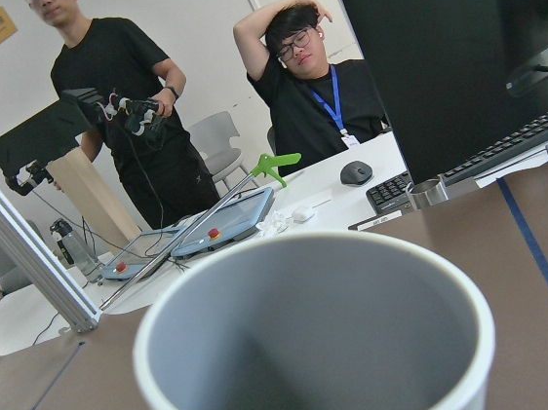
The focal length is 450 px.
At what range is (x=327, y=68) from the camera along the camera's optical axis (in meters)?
1.651

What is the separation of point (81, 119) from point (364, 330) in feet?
4.756

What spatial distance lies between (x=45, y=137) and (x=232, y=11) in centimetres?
139.0

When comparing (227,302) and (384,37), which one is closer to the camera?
(227,302)

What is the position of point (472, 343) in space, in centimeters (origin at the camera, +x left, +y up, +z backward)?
(-4.4, -3.1, -9.8)

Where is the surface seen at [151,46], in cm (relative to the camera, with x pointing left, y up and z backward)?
(50.1, 65.1, -186.8)

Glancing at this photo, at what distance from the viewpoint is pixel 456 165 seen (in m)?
0.673

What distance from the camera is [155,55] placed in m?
1.862

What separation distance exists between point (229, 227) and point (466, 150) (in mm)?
713

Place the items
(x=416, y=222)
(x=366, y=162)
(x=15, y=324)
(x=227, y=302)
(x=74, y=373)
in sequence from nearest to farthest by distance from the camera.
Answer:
(x=227, y=302) < (x=416, y=222) < (x=74, y=373) < (x=366, y=162) < (x=15, y=324)

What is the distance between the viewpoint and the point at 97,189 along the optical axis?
1.571 meters

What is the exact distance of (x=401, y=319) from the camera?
0.430 feet

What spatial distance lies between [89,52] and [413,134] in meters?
1.593

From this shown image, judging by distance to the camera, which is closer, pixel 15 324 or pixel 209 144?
pixel 15 324

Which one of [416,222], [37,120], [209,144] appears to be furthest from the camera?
[209,144]

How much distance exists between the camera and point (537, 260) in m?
0.473

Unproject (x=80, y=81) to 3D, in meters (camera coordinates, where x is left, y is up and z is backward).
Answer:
(0.779, 0.498, -1.836)

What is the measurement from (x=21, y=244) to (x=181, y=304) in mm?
824

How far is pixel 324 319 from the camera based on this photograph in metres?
0.149

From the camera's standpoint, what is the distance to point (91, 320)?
893 millimetres

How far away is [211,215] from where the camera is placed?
1.332m

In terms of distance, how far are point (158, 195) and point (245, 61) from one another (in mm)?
670

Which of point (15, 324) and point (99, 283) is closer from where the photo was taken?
point (99, 283)
